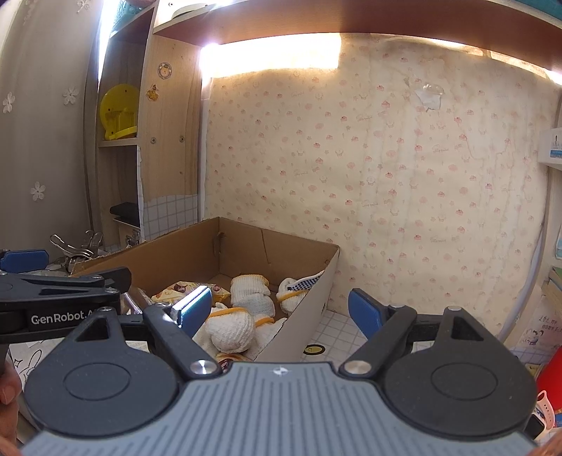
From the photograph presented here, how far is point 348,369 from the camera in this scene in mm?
56

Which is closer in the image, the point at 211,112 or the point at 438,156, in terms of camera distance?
the point at 438,156

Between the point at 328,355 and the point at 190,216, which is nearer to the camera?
the point at 328,355

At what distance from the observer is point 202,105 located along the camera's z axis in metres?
0.441

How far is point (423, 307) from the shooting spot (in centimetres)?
34.8

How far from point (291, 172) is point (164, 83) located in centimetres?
26.6

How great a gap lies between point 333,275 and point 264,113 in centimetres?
27.8

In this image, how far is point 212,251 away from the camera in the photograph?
473 millimetres

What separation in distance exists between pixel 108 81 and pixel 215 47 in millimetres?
261

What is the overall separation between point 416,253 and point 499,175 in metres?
0.163

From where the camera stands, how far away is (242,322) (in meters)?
0.283

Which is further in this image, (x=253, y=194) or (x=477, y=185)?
(x=253, y=194)

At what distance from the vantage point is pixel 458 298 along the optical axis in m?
0.314

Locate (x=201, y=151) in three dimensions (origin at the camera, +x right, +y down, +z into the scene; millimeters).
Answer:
(-152, -147, 467)

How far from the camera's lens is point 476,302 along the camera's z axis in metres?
0.300

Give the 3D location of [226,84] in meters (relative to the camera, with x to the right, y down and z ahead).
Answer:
(-0.099, -0.256, 0.408)

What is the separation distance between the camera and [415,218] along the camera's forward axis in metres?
0.323

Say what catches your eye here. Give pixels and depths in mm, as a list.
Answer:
- flowery wallpaper (404, 158): 308 mm
